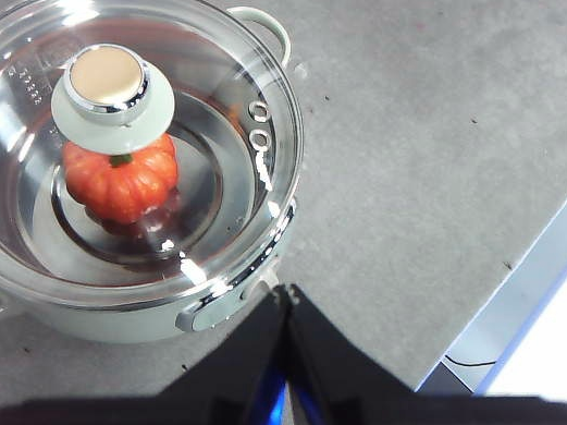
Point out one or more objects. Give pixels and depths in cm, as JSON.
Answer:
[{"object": "knob", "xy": [111, 93], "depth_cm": 27.6}, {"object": "pumpkin", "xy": [121, 179], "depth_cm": 35.2}]

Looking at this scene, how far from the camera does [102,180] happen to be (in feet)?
1.153

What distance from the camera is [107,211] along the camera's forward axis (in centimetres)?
36.2

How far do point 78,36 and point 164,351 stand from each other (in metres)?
0.255

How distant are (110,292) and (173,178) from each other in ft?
0.359

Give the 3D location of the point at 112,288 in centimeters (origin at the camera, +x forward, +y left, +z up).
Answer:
(29.7, 10.2, -4.5)

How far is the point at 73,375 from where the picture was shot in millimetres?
401

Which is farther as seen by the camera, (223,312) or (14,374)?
(14,374)

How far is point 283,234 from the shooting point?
35.2cm

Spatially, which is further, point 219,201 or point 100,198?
point 219,201

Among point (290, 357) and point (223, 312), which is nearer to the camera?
point (290, 357)

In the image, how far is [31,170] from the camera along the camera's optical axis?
1.312 ft

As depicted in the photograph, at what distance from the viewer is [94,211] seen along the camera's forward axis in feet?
1.200

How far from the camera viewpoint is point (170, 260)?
427 mm

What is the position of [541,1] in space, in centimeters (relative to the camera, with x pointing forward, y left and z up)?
(62.2, -32.7, 26.7)

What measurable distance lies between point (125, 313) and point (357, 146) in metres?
0.301

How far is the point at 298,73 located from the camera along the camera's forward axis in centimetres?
53.3

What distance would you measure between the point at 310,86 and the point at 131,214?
0.841ft
